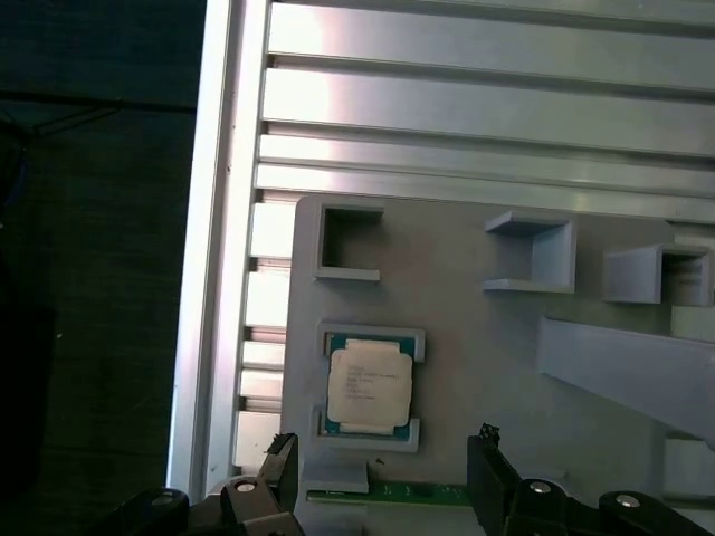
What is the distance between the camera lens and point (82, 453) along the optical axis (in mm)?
1066

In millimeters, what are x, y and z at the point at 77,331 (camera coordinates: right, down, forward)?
(-684, 140, 1077)

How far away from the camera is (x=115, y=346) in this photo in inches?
42.34

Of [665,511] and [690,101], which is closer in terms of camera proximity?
[665,511]

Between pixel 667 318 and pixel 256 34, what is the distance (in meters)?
0.29

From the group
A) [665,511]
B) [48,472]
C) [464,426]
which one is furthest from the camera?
[48,472]

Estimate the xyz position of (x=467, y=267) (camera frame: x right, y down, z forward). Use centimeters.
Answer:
(6.3, -0.4, 24.9)

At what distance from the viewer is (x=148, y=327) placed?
42.44 inches

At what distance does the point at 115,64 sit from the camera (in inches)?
43.36

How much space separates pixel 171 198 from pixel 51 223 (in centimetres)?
30.6

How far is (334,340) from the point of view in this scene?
0.23m

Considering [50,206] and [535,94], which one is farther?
[50,206]

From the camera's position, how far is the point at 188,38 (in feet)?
3.60

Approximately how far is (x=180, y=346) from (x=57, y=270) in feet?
3.44

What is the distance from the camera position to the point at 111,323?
3.537ft

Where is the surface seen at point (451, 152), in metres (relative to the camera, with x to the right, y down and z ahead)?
(0.056, -0.071, 0.258)

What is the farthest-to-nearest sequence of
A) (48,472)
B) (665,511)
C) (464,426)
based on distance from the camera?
1. (48,472)
2. (464,426)
3. (665,511)

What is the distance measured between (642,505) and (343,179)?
204 millimetres

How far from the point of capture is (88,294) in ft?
3.55

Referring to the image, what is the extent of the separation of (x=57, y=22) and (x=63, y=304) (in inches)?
28.00

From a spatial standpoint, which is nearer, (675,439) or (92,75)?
(675,439)

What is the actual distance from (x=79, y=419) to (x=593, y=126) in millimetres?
1230

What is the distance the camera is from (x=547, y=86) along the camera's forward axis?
0.26 metres
